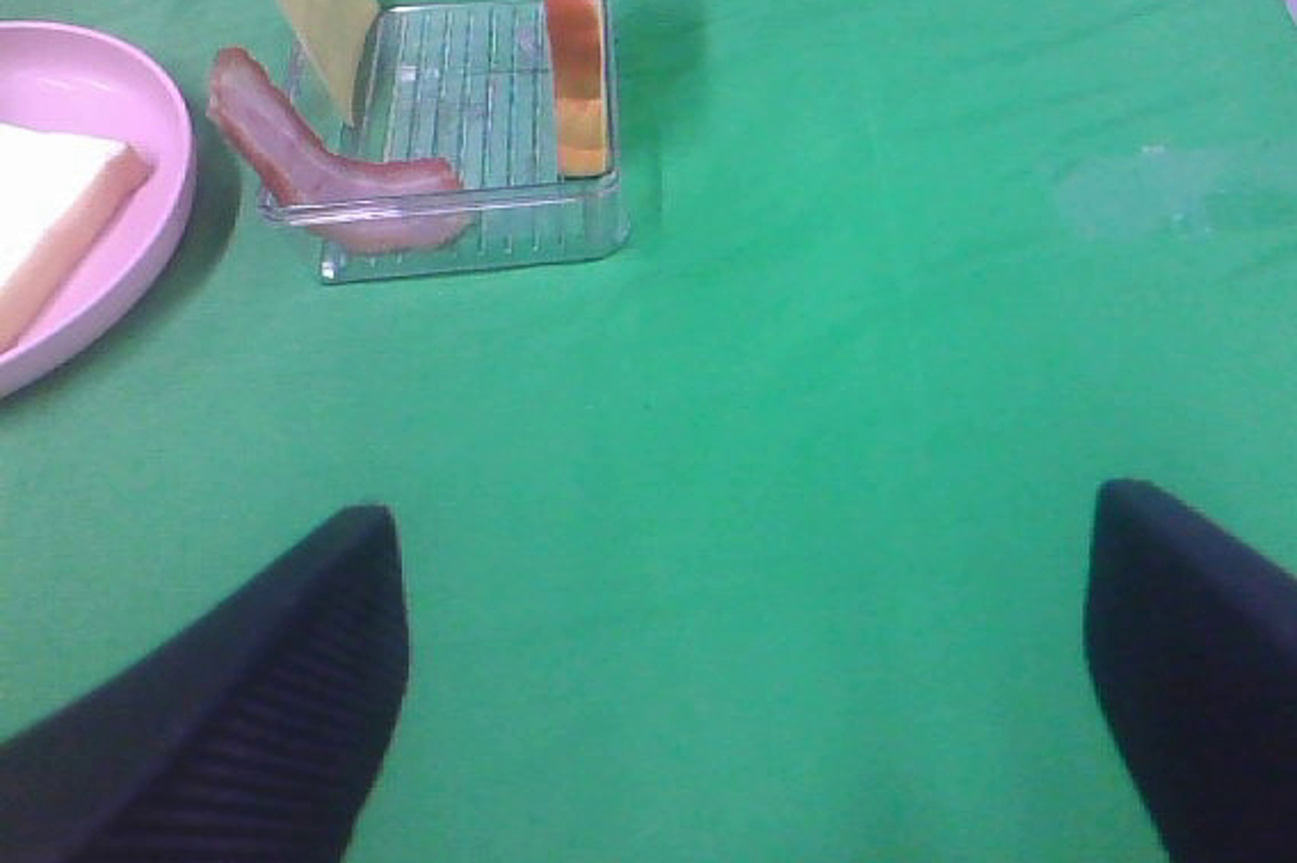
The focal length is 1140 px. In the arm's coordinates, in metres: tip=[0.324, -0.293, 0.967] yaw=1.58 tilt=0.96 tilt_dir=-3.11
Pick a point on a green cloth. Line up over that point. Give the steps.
Green cloth: pixel (1017, 215)
Going straight down, the gripper lands: below the image
Offset right in the image ≈ 0.116 m
Offset up in the image ≈ 0.242 m
Image right, in the arm's axes = (cos(yaw), sin(yaw)) = (cos(1.58), sin(1.58)) = (-0.009, 1.000)
Image up, in the arm's axes = (-sin(yaw), cos(yaw)) = (-1.000, -0.009)
Move = offset right × image right + offset up × image up = 0.116 × (-0.009, 1.000) + 0.242 × (-1.000, -0.009) = (-0.243, 0.114) m
Goal = tip + move = (0.324, -0.293) + (-0.243, 0.114) = (0.081, -0.179) m
Distance to move = √((-0.243)² + 0.114²) = 0.268 m
Lined up already (within 0.02 m)? 0.268 ≥ 0.02, so no
